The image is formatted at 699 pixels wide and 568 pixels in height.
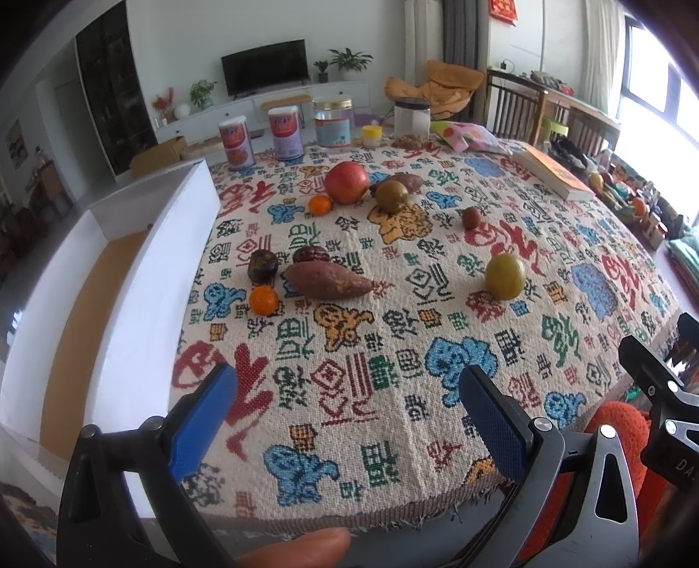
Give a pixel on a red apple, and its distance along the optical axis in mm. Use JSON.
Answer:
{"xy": [346, 182], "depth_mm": 370}

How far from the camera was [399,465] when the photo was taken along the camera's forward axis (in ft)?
0.595

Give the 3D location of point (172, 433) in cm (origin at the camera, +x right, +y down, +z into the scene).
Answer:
(-5.2, 4.4, 6.0)

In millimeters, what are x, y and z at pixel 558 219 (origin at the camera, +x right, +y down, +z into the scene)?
(396, -129, 374)

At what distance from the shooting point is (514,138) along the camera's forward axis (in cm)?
166.5

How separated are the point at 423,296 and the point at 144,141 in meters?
3.435

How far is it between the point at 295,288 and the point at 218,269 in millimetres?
133

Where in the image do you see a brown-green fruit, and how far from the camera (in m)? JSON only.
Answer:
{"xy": [392, 197], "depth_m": 0.362}

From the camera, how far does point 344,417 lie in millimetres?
212

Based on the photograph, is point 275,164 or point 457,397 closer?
point 457,397

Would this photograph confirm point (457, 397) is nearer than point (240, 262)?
Yes

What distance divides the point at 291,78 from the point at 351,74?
2.054ft

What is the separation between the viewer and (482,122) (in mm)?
1950

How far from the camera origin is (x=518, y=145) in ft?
2.048

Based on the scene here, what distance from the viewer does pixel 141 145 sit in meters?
2.105

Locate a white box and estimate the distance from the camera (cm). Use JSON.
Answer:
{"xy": [131, 271], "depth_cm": 20.3}

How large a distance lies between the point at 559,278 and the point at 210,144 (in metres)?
2.862

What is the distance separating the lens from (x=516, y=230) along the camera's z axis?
35.9cm

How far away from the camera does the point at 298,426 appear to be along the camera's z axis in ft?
0.683

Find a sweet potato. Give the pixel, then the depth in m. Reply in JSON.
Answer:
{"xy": [328, 282], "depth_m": 0.271}

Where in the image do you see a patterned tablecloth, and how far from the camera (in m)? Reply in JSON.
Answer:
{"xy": [393, 350], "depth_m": 0.250}

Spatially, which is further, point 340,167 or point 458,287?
point 340,167
